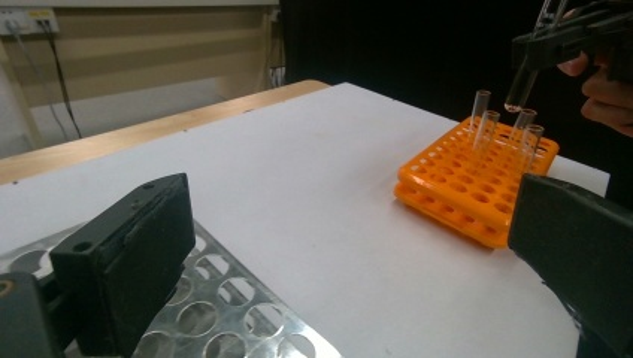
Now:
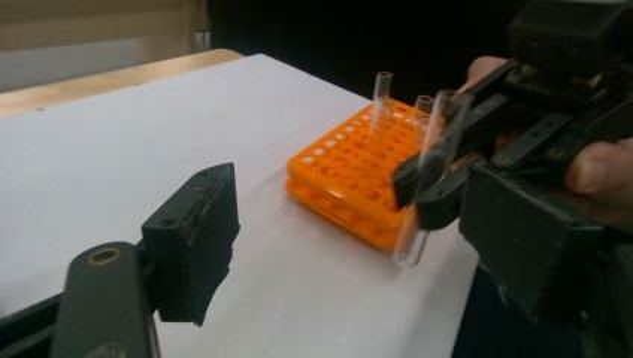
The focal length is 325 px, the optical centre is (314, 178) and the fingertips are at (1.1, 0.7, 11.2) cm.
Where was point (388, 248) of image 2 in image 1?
[499, 247]
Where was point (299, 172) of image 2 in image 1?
[410, 177]
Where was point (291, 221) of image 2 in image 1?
[401, 223]
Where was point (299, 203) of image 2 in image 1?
[408, 207]
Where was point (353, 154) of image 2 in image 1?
[456, 163]
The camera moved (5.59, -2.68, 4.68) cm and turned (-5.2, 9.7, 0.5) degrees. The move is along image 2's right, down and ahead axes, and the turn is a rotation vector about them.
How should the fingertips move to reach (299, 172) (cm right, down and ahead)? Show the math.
Match in image 1: (410, 177)
Lens distortion: small
With the camera's turn undone = (410, 177) rotated by (5.2, -9.7, -0.5) degrees = (353, 147)
Parallax in x = 353 − 299 = 54 px
Pixels from centre = 353 − 314 = 39 px
Depth = (focal length × move right − pixels from centre × move ahead) / parallax = (325 × 5.59 − 39 × 4.68) / 54 = (1816.75 − 182.52) / 54 = 1634.23 / 54 = 30.3 cm
Right of the camera = (x − centre x) × depth / focal length = (299 − 314) × 30.3 / 325 = -1.4 cm
Down from the camera = (y − centre y) × depth / focal length = (172 − 178) × 30.3 / 325 = -0.6 cm
Offset = (right, down, depth) − fingertips = (-1.4, -0.6, 30.3) − (1.1, 0.7, 11.2) = (-2.5, -1.3, 19.1) cm
Would closing now pinch that exact spot? no
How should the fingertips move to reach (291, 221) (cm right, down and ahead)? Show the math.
Match in image 1: (401, 223)
Lens distortion: small
With the camera's turn undone = (401, 223) rotated by (5.2, -9.7, -0.5) degrees = (344, 192)
Parallax in x = 344 − 291 = 53 px
Pixels from centre = 344 − 314 = 30 px
Depth = (focal length × move right − pixels from centre × move ahead) / parallax = (325 × 5.59 − 30 × 4.68) / 53 = (1816.75 − 140.4) / 53 = 1676.35 / 53 = 31.6 cm
Right of the camera = (x − centre x) × depth / focal length = (291 − 314) × 31.6 / 325 = -2.2 cm
Down from the camera = (y − centre y) × depth / focal length = (221 − 178) × 31.6 / 325 = 4.2 cm
Offset = (right, down, depth) − fingertips = (-2.2, 4.2, 31.6) − (1.1, 0.7, 11.2) = (-3.3, 3.5, 20.4) cm
Would closing now pinch that exact spot? no
